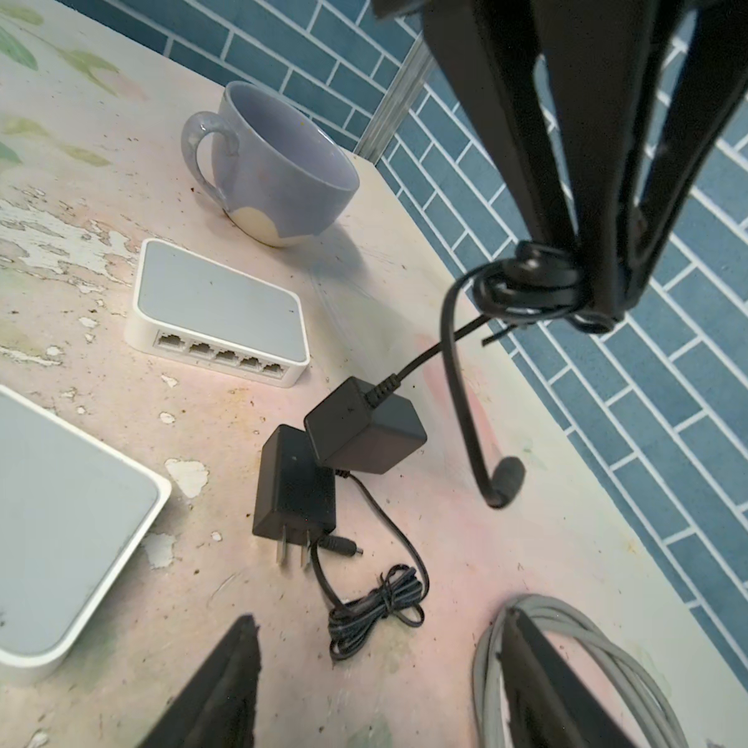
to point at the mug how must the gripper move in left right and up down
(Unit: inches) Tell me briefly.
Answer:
That's 2.4 inches to the left and 3.1 inches up.
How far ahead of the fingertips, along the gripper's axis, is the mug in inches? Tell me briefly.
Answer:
Still 11.0 inches.
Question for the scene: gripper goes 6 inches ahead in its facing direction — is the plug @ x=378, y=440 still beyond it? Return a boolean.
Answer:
False
